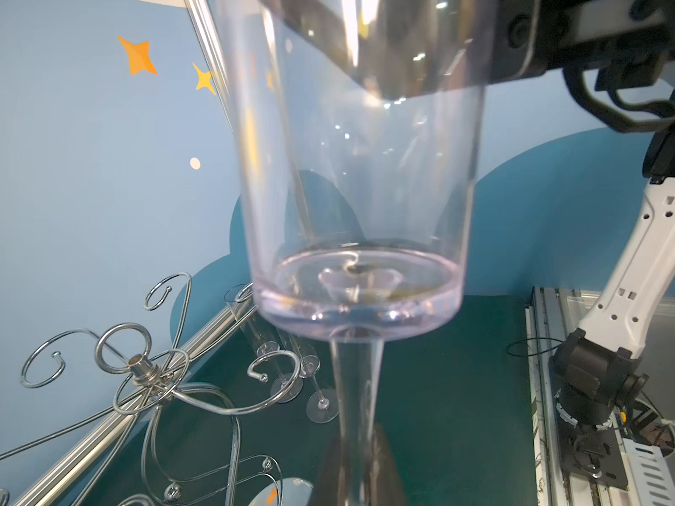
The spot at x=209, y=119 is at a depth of 73.9 cm.
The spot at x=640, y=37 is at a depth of 8.2 cm.
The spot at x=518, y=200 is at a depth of 60.5 cm.
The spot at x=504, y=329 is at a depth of 58.0 cm.
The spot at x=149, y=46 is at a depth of 62.3 cm.
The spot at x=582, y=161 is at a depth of 52.9 cm.
